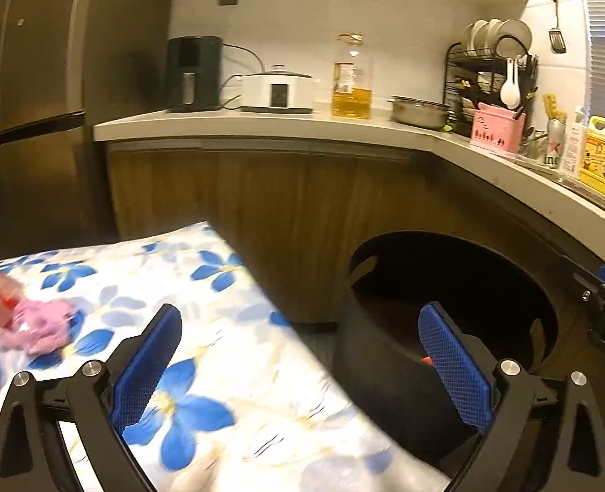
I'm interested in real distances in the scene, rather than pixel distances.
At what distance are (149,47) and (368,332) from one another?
1.251 metres

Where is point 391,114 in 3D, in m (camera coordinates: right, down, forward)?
(0.409, -0.596, 1.184)

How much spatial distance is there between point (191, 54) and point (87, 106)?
1.515 feet

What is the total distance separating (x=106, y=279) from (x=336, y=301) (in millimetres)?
807

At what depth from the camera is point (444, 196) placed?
71.0 centimetres

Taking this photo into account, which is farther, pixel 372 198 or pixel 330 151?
pixel 372 198

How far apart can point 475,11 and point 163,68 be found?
1.599 metres

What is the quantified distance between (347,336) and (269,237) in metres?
0.653

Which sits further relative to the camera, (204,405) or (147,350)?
(204,405)

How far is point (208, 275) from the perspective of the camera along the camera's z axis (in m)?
0.375

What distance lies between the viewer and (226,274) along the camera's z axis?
382mm

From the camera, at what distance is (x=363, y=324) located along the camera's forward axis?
20.1 cm

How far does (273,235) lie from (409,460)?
0.746m

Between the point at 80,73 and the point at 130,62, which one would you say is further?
the point at 130,62

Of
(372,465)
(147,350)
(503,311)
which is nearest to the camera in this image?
(147,350)

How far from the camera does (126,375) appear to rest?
64mm

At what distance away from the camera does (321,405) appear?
21.5 cm

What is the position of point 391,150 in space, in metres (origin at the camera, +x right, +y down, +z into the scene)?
(0.250, -0.266, 0.755)

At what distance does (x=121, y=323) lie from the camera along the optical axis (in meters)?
0.253

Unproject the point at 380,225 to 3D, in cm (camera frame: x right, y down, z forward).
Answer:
(24.0, -6.1, 86.7)

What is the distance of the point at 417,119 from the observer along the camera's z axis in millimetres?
1011

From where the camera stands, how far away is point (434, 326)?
0.318ft

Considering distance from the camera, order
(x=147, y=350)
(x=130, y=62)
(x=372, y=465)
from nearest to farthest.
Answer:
(x=147, y=350)
(x=372, y=465)
(x=130, y=62)
